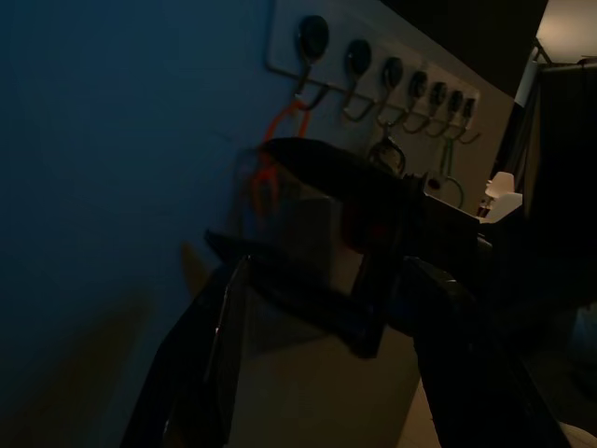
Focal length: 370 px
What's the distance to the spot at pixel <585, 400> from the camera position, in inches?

6.1 in

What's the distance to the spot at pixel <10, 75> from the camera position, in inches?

3.9 in

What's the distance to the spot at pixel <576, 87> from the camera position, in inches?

4.2 in

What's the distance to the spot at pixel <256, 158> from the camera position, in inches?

7.0 in

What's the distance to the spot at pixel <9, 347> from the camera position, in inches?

4.6 in

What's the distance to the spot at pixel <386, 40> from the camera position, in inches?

9.2 in

